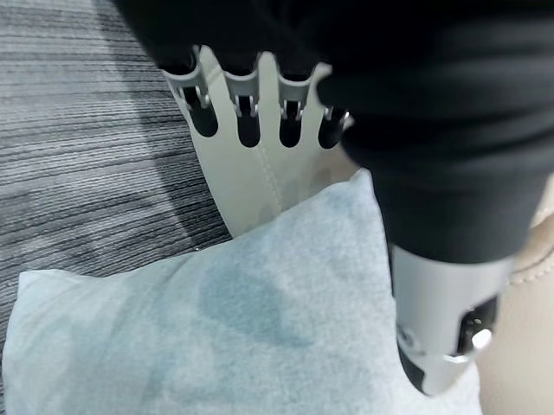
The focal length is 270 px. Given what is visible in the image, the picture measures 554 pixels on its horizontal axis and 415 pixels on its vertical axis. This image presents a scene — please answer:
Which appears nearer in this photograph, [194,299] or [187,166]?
[194,299]

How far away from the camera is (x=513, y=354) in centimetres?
16.3

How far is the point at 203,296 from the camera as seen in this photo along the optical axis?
15.5 centimetres

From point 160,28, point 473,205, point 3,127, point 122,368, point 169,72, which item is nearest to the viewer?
point 473,205

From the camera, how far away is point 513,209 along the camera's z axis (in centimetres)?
4.9

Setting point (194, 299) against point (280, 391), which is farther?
point (194, 299)

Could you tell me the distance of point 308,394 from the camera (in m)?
0.112

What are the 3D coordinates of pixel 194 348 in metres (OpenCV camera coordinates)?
(-0.045, 0.064, 0.139)

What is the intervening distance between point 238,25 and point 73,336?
21.5 centimetres

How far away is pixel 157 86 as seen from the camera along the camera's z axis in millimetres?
462

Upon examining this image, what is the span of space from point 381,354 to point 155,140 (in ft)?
1.507

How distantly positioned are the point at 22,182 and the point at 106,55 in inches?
9.18

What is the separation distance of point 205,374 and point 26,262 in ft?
1.168

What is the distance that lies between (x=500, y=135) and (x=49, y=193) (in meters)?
0.474

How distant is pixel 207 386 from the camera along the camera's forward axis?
0.126 meters

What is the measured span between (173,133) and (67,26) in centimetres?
20.8

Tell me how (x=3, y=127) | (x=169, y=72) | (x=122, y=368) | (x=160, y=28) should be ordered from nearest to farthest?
1. (x=160, y=28)
2. (x=169, y=72)
3. (x=122, y=368)
4. (x=3, y=127)

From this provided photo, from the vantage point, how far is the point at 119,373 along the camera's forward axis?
5.79 inches

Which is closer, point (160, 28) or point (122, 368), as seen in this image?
point (160, 28)

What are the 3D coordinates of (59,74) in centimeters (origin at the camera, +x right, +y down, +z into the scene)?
(-32.4, -21.5, 39.1)

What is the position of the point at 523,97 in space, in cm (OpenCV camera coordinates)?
(3.6, -1.9, 4.0)

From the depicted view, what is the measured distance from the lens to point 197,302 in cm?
15.5

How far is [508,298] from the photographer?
0.539ft
